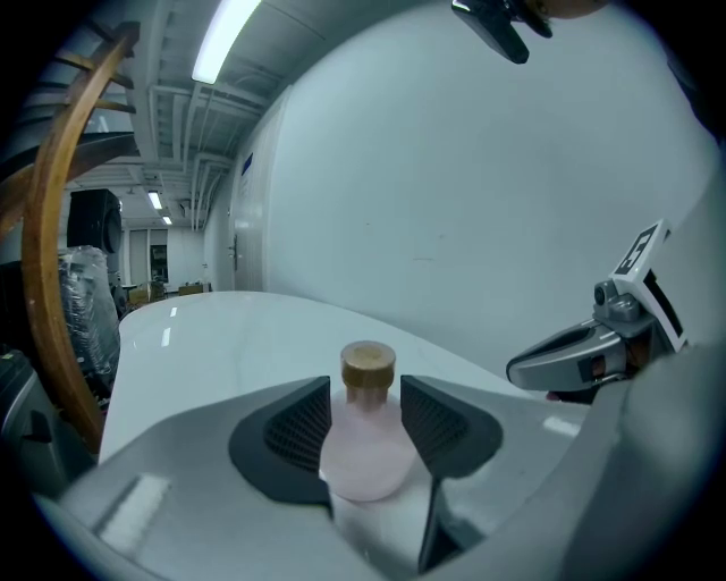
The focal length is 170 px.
Of the spot at pixel x=473, y=187 and the spot at pixel x=219, y=359, the one in front from the camera's view is the spot at pixel x=219, y=359.
The actual distance between the spot at pixel x=486, y=277 and the spot at pixel x=496, y=311 is close to 67 millimetres.
The camera sees the spot at pixel x=496, y=311 at a depth of 279 millimetres.
The camera is separated from the spot at pixel x=319, y=339 by 318 millimetres.
In the real scene, the spot at pixel x=219, y=359 and the spot at pixel x=506, y=233 are separated by 532 millimetres, point to point.
